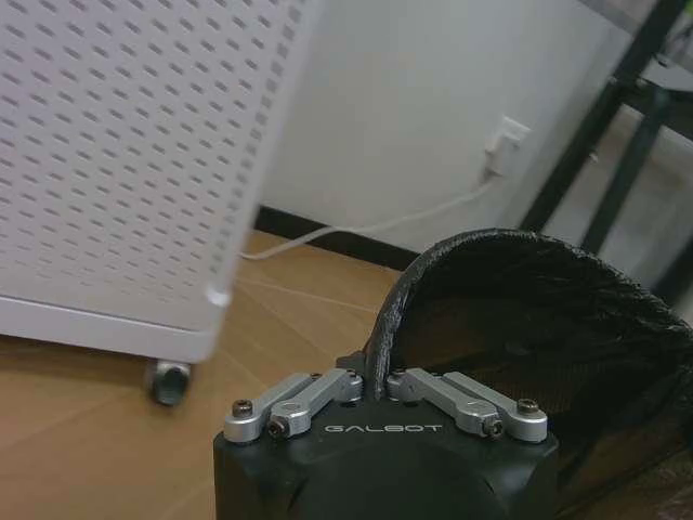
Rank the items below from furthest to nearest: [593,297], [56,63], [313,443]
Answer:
[56,63] > [593,297] > [313,443]

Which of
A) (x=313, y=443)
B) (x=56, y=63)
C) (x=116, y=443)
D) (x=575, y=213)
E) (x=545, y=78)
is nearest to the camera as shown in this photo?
(x=313, y=443)

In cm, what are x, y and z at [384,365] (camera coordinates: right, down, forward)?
(1.6, 4.4, 18.9)

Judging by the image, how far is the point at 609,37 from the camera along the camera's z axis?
0.922 metres

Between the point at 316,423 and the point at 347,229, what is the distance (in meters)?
0.878

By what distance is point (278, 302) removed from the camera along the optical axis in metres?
0.747

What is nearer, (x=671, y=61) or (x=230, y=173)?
(x=230, y=173)

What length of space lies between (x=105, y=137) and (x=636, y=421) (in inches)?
16.48

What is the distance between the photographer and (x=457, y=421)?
14.5 cm

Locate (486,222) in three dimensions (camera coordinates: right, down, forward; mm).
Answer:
(355, -114, 1096)

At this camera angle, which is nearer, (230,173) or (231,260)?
(230,173)

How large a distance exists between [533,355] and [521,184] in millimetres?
879

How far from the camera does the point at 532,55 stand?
908 mm

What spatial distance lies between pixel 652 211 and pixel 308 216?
967 millimetres

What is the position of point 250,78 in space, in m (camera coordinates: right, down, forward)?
(-0.078, -0.150, 0.337)

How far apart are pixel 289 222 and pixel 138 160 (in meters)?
0.625

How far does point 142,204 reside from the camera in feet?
1.200

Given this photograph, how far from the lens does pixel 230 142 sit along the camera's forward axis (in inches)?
14.10

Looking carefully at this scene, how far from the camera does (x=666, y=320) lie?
0.247 meters

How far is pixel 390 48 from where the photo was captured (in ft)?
2.770

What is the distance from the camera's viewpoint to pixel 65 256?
0.373 m

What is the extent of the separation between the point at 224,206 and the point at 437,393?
286 millimetres

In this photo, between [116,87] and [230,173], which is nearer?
[116,87]
